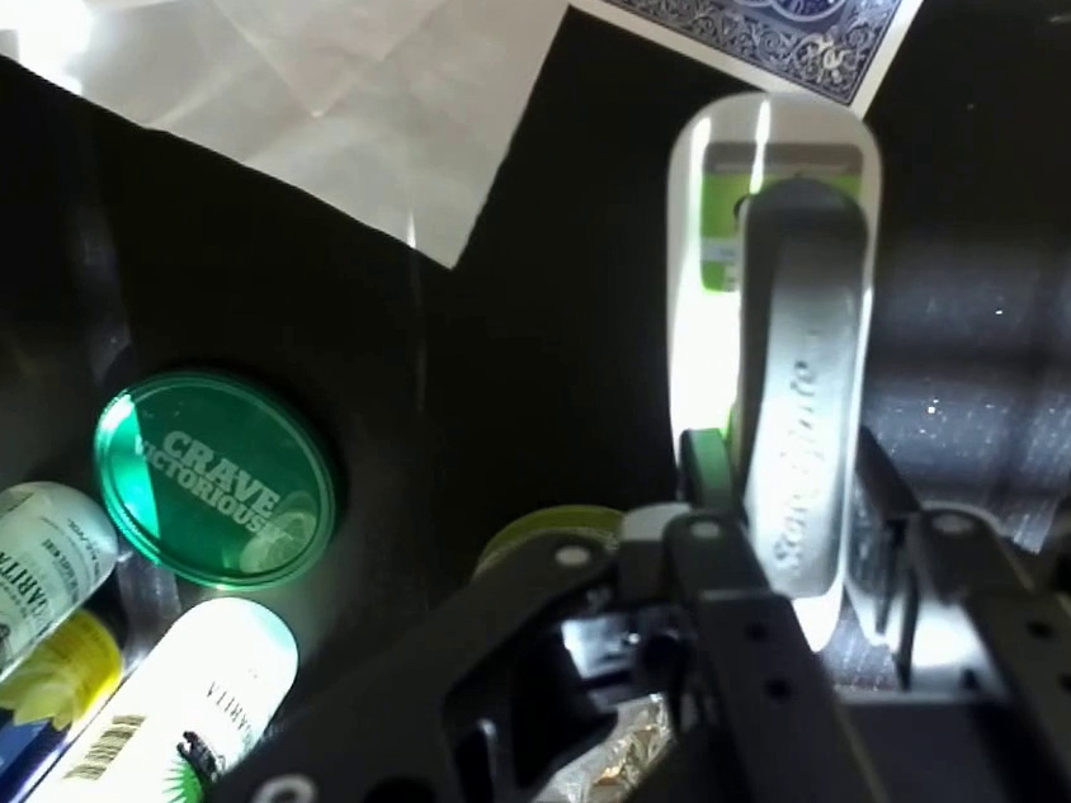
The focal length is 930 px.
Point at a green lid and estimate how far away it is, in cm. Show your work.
Position in the image: (221, 492)
Edge pixels: (101, 414), (326, 542)
Apparent span = √((326 - 101)² + (542 - 414)²) = 259 px
Real span ≈ 8.8 cm
Distance from the camera = focal length × real span / apparent span = 930 × 8.8 / 259 = 31.6 cm
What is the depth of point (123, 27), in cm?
27.3
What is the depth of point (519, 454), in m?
0.32
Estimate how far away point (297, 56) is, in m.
0.27
